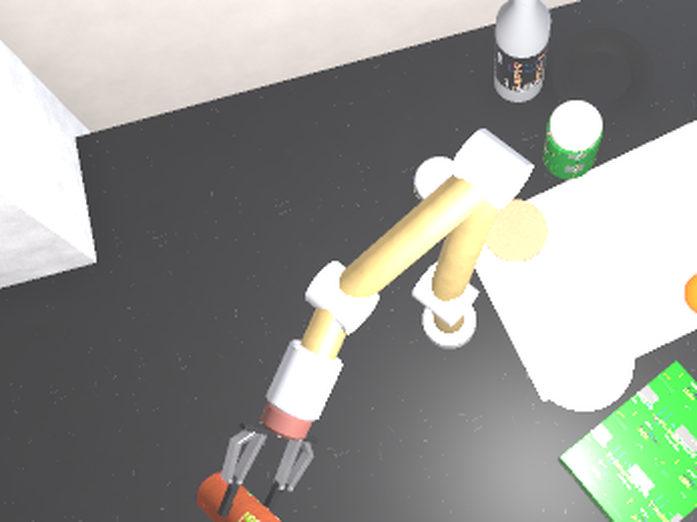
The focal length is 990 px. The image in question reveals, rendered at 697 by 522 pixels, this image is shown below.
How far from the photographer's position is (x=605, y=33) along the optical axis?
5.066ft

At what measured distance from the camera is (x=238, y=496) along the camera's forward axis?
46.25 inches

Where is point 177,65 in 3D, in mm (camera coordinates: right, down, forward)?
(-267, -307, 1580)

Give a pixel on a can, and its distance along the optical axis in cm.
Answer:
[246,520], 114.1 cm

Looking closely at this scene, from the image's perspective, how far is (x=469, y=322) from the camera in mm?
1430

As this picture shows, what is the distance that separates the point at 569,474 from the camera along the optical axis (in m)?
1.388

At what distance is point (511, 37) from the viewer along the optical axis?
136.5 cm

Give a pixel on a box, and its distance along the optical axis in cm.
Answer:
[657, 458], 132.4 cm

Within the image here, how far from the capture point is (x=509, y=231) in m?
1.488

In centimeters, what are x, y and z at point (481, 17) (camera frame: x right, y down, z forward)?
(22.2, -40.5, 165.2)

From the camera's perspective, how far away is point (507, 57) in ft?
4.650

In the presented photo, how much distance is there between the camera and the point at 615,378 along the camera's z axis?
140.4 centimetres
